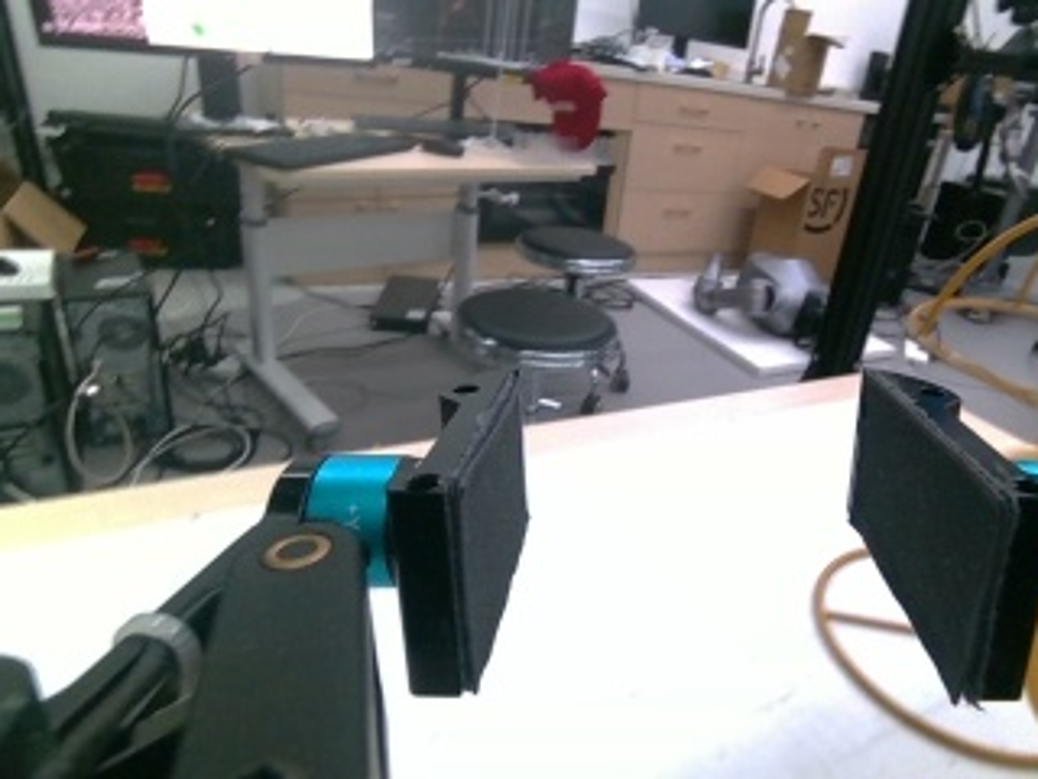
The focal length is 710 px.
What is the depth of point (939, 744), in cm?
33.6
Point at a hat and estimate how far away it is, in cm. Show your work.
Pixel: (569, 86)
Endpoints: (553, 62), (595, 139)
Span in the image = √((595 - 553)² + (139 - 62)²) = 88 px
Actual span ≈ 20.4 cm
Depth = focal length × actual span / span in the image = 710 × 20.4 / 88 = 164.6 cm
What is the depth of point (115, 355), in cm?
146.3
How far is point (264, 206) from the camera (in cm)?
166.5
